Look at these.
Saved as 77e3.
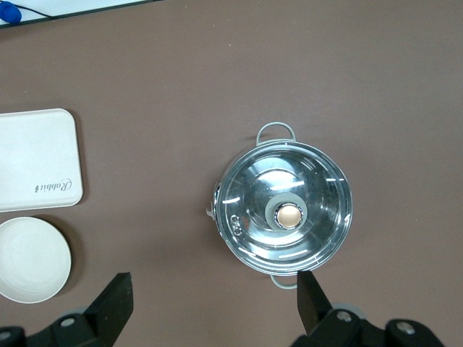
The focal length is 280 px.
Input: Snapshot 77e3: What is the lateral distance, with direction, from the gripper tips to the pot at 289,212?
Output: 10.3 cm to the right.
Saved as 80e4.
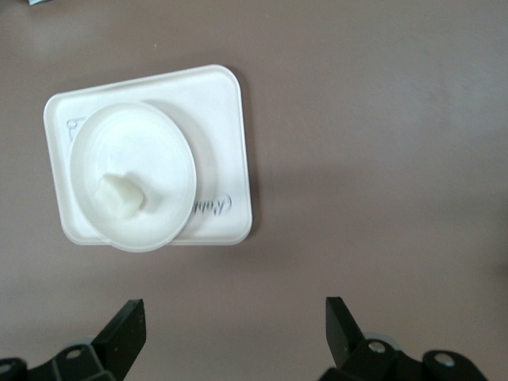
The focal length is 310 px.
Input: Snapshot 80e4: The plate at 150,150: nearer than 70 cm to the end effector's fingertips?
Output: Yes.
